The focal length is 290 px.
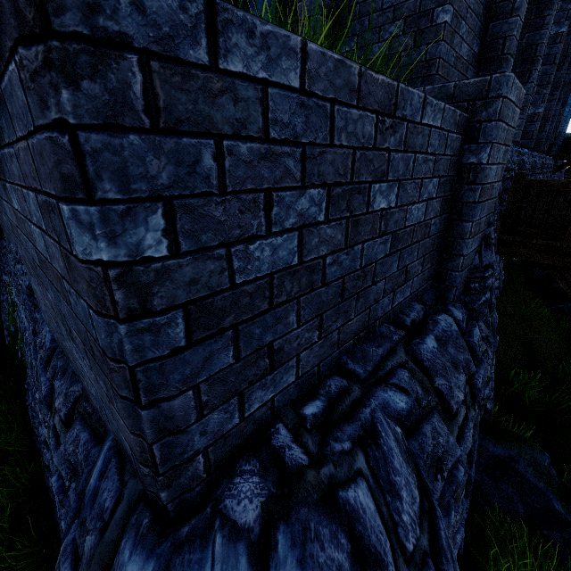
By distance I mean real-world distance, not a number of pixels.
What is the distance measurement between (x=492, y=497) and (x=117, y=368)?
495 centimetres

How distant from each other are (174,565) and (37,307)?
165 inches

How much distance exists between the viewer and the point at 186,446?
1249 millimetres

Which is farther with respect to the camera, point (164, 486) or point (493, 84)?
point (493, 84)

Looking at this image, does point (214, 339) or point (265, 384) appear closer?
point (214, 339)

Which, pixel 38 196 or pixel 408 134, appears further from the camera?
pixel 408 134

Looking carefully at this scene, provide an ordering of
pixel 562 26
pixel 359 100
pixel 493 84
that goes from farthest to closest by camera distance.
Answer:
1. pixel 562 26
2. pixel 493 84
3. pixel 359 100

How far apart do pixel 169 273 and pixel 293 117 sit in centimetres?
82

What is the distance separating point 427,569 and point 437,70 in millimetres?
5178

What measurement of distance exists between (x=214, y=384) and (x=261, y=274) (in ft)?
1.76

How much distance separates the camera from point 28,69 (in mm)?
715

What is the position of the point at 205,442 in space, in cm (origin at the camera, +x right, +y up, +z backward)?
(-37, -73, -133)

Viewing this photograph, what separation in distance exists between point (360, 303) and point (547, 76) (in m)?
11.4

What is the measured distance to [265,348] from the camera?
1.46 meters

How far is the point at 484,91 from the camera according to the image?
2.66 metres

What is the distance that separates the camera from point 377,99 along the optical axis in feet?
5.24

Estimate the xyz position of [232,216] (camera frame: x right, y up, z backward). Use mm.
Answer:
(-205, 267, -1103)

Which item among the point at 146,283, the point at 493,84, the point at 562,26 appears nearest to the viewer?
the point at 146,283

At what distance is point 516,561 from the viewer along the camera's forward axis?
125 inches

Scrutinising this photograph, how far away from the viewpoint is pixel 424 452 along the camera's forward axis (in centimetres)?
196

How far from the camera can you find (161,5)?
762 mm

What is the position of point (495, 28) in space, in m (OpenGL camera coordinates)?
(3.43, 4.18, -4.66)

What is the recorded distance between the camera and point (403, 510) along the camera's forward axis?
142 centimetres
